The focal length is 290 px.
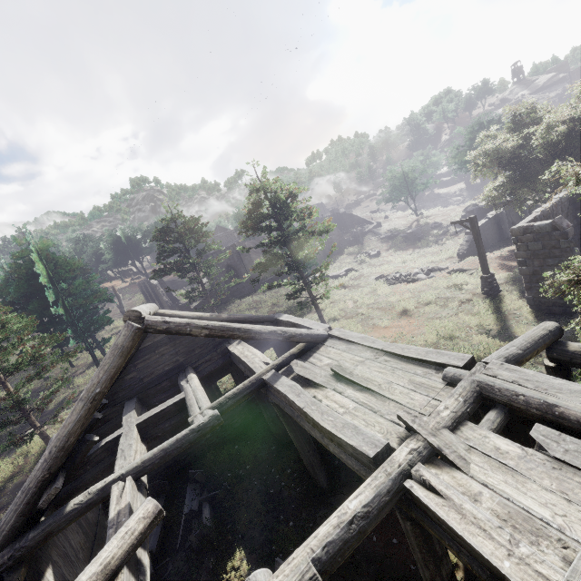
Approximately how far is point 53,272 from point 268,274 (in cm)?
2511

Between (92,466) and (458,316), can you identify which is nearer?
(92,466)

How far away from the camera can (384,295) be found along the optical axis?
22.2m

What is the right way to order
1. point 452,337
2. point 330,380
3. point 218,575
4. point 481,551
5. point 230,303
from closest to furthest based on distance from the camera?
point 481,551, point 330,380, point 218,575, point 452,337, point 230,303

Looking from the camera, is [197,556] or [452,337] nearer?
[197,556]

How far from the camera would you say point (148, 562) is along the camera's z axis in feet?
16.4

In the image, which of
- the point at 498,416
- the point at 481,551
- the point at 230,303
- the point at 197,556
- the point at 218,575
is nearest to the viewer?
the point at 481,551

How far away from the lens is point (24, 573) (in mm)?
5941

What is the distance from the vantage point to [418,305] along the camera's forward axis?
18891 millimetres

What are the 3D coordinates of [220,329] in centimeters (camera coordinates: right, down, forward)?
(-182, 100, 754)

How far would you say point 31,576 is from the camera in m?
6.18

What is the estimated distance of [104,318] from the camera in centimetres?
2309

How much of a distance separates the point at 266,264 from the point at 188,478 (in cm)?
1219

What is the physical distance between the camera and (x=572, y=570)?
103 inches

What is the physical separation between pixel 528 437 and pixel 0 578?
33.2 ft

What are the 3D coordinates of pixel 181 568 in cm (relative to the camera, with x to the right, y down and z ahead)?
(-317, 805, 841)

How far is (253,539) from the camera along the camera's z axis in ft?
28.5

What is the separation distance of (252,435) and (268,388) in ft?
18.7

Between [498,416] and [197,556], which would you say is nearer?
[498,416]

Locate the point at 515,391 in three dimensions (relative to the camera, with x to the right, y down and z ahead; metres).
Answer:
(3.43, 1.55, 4.44)

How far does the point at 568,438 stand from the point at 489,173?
24584 mm

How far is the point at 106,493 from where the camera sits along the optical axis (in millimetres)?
6348

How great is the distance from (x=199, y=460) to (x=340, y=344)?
25.3 feet
